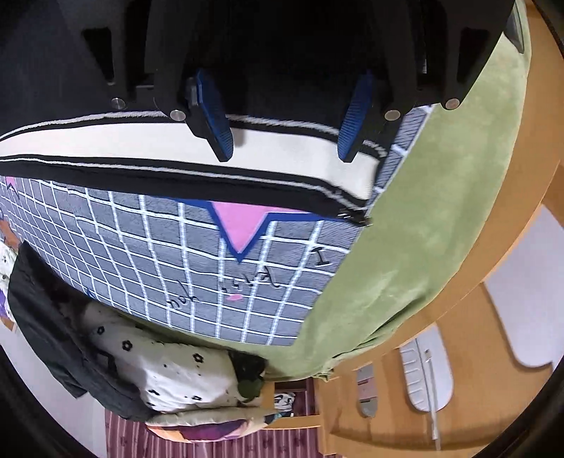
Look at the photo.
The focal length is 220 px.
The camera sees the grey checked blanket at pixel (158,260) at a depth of 22.4 centimetres.
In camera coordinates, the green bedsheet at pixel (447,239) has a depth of 20.5 centimetres.
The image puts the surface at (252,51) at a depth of 9.4 centimetres.
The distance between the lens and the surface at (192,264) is 22.6 centimetres.
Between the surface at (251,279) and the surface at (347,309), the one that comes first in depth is the surface at (251,279).
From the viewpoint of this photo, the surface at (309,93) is 11.2 centimetres away.
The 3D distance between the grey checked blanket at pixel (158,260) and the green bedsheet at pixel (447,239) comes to 34.6 centimetres.
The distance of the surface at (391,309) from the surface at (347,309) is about 8.7 centimetres.
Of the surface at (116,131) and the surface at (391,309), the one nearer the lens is the surface at (116,131).
